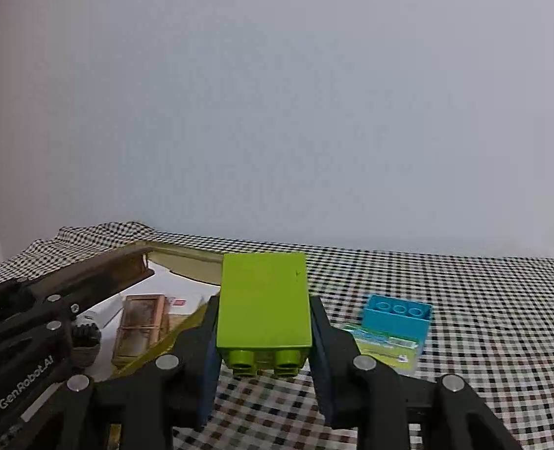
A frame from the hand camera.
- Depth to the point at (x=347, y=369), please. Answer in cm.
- 7.7 cm
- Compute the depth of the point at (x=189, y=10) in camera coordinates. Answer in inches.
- 18.5 in
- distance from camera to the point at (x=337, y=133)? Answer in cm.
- 47.0 cm
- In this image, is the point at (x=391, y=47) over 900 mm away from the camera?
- No
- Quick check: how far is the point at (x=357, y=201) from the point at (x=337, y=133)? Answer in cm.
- 11.3 cm
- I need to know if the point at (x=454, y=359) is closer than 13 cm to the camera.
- No
